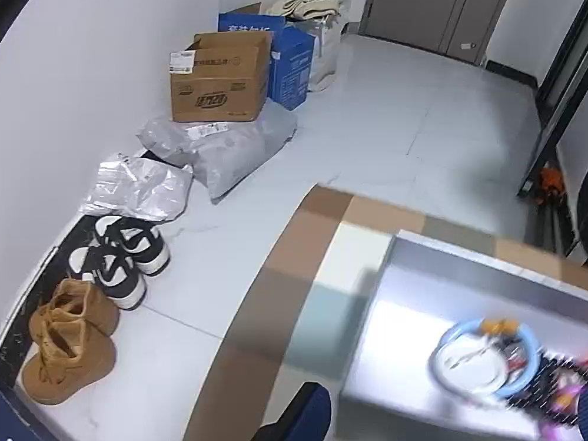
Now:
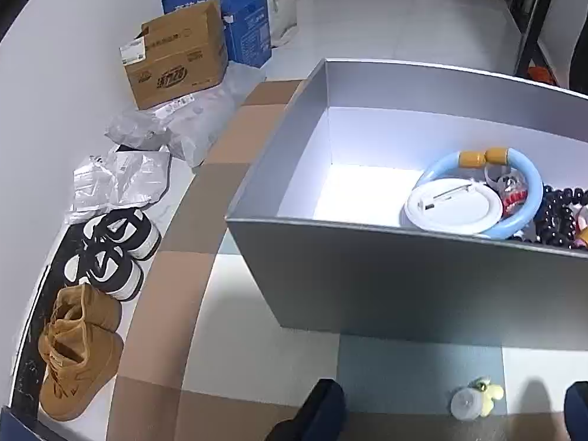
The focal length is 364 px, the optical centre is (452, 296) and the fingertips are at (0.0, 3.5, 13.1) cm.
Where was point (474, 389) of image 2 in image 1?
out of view
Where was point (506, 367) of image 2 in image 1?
out of view
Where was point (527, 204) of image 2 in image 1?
[525, 373]
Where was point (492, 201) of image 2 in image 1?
[500, 368]
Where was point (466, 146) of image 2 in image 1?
[488, 314]
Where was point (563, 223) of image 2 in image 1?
[547, 385]
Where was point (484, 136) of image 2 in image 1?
[503, 306]
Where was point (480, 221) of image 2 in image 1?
[489, 384]
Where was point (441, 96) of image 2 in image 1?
[474, 278]
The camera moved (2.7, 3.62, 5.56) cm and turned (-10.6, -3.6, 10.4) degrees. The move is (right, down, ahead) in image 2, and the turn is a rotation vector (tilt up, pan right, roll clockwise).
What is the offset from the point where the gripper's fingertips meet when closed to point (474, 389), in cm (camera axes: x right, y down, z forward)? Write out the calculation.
Same point in image 1: out of view, so can't triangulate
Depth ≈ 12.5 cm
Right of the camera = (x - centre x) · depth / focal length = (474 - 452) · 12.5 / 364 = 0.8 cm
Down from the camera = (y - centre y) · depth / focal length = (389 - 296) · 12.5 / 364 = 3.2 cm
From the fingertips = (right, down, depth) - fingertips = (0.8, 3.2, 12.5) - (0.0, 3.5, 13.1) = (0.8, -0.3, -0.6) cm
Would closing now pinch that exact spot? yes
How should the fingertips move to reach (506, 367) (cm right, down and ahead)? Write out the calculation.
Same point in image 1: out of view, so can't triangulate
Depth ≈ 13.7 cm
Right of the camera = (x - centre x) · depth / focal length = (506 - 452) · 13.7 / 364 = 2.0 cm
Down from the camera = (y - centre y) · depth / focal length = (367 - 296) · 13.7 / 364 = 2.7 cm
From the fingertips = (right, down, depth) - fingertips = (2.0, 2.7, 13.7) - (0.0, 3.5, 13.1) = (2.0, -0.8, 0.6) cm
Would closing now pinch that exact spot? maybe
